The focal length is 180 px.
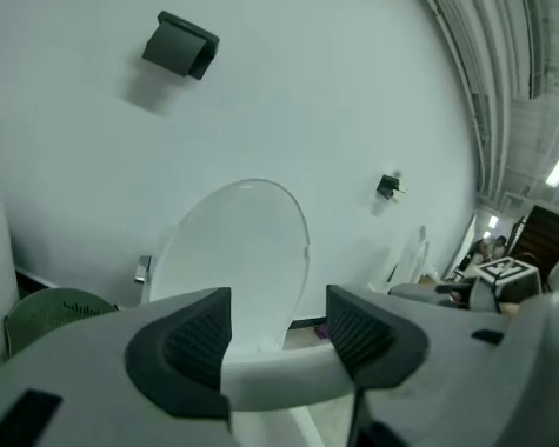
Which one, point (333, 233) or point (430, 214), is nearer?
point (333, 233)

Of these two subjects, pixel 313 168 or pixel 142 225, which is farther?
pixel 313 168

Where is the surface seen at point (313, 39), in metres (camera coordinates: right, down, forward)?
(0.129, -0.670, 0.439)

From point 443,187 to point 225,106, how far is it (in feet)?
6.696

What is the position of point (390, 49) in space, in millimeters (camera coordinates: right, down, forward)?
(584, -873, 562)

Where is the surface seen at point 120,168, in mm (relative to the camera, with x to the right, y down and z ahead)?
(-474, -147, 405)

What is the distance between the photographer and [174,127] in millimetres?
425

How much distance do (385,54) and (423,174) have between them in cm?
90.3

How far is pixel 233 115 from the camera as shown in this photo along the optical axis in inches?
18.80

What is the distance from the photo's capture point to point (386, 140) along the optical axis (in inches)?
31.08

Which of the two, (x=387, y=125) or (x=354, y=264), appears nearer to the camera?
(x=387, y=125)

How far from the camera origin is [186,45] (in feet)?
0.874

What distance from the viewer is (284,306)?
445 mm

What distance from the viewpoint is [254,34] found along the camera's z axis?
373 mm

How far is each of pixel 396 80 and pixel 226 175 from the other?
39.38 inches

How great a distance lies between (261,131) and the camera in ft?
1.751

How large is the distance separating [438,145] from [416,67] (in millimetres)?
686

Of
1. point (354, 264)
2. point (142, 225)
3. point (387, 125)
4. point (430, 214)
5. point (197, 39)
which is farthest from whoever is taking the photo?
point (430, 214)

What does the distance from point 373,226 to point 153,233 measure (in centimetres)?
111.4

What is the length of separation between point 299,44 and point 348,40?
265mm

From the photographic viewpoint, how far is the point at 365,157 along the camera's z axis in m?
0.769

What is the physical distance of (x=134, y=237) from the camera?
50.4 centimetres

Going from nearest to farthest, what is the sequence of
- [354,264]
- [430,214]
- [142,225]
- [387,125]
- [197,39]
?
[197,39] → [142,225] → [387,125] → [354,264] → [430,214]
